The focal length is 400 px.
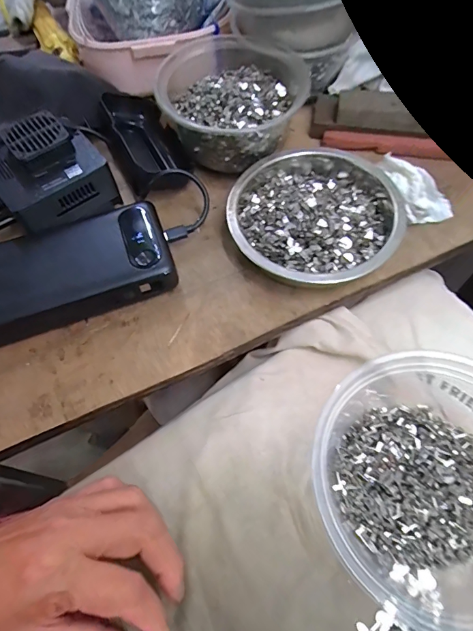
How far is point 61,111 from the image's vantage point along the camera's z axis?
0.307m

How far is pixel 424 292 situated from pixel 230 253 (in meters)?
0.159

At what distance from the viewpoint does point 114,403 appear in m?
0.253

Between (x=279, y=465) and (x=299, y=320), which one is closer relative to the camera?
(x=279, y=465)

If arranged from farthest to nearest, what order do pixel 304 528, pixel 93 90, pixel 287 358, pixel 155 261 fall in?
1. pixel 93 90
2. pixel 287 358
3. pixel 155 261
4. pixel 304 528

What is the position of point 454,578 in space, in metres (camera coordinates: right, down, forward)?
(0.122, 0.147, 0.224)

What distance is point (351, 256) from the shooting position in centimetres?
26.9

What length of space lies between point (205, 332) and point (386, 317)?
14.3 cm

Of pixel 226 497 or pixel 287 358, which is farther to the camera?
pixel 287 358

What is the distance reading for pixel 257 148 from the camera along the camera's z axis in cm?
30.6

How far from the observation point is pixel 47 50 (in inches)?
14.78

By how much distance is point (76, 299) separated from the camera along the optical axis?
260 mm

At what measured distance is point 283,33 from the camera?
0.318m

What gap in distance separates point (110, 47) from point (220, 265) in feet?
0.694

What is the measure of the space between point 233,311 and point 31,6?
365 millimetres

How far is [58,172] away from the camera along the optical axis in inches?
11.28

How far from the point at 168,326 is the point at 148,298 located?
2.5cm

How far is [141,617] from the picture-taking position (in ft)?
0.632

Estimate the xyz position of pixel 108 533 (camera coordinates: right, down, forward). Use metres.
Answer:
(-0.063, 0.108, 0.198)

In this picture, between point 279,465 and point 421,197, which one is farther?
point 421,197

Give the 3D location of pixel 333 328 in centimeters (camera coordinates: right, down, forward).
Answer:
(7.1, 1.0, 29.4)

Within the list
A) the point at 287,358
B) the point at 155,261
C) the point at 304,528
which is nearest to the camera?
the point at 304,528

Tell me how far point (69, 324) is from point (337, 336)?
18.9 cm
